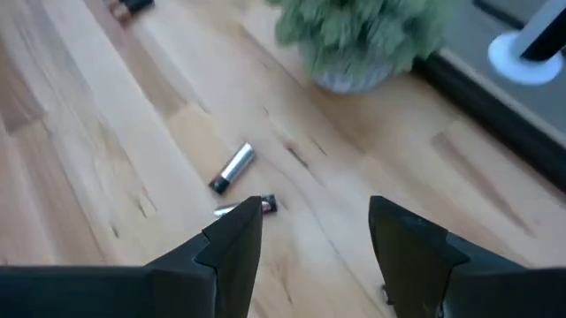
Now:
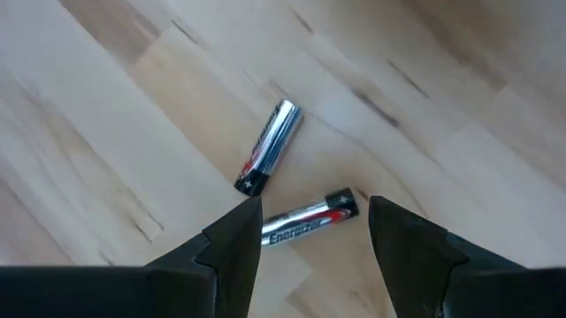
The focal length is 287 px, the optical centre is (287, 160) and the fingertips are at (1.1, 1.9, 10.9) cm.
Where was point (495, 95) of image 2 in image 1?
[361, 158]
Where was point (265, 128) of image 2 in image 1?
[233, 157]
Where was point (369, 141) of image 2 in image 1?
[289, 173]
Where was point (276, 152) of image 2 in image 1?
[236, 170]
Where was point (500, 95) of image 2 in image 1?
[364, 159]
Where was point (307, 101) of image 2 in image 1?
[259, 147]
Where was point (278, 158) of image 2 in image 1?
[237, 174]
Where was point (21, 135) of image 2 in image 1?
[87, 145]
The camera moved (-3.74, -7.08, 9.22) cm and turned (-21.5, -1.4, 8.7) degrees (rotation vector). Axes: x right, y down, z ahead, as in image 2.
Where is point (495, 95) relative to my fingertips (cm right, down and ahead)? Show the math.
Same point in image 1: (361, 158)
Lens distortion: small
With the camera's turn undone = (361, 158) rotated by (21.5, 1.4, -8.7) degrees = (365, 31)
Parallax in x = 365 - 495 = -130 px
Pixels from centre = 365 - 287 = 78 px
Depth = (focal length * move right - pixels from centre * move ahead) / parallax = (287 * (-3.74) - 78 * 9.22) / (-130) = (-1073.38 - 719.16) / (-130) = -1792.54 / (-130) = 13.8 cm
Right of the camera = (x - centre x) * depth / focal length = (495 - 287) * 13.8 / 287 = 10.0 cm
Down from the camera = (y - centre y) * depth / focal length = (95 - 160) * 13.8 / 287 = -3.1 cm
Offset = (right, down, depth) - fingertips = (10.0, -3.1, 13.8) - (1.1, 1.9, 10.9) = (8.9, -5.0, 2.9) cm
Between the fingers? no
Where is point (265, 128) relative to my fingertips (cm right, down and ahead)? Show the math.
Same point in image 1: (233, 157)
Lens distortion: small
With the camera's turn undone = (233, 157) rotated by (21.5, 1.4, -8.7) degrees = (228, 53)
Parallax in y = 53 - 128 = -75 px
Pixels from centre = 53 - 160 = -107 px
Depth = (focal length * move down - pixels from centre * move ahead) / parallax = (287 * (-7.08) - (-107) * 9.22) / (-75) = (-2031.96 - (-986.54)) / (-75) = -1045.42 / (-75) = 13.9 cm
Right of the camera = (x - centre x) * depth / focal length = (265 - 287) * 13.9 / 287 = -1.1 cm
Down from the camera = (y - centre y) * depth / focal length = (128 - 160) * 13.9 / 287 = -1.5 cm
Offset = (right, down, depth) - fingertips = (-1.1, -1.5, 13.9) - (1.1, 1.9, 10.9) = (-2.2, -3.4, 3.0) cm
Between the fingers? no
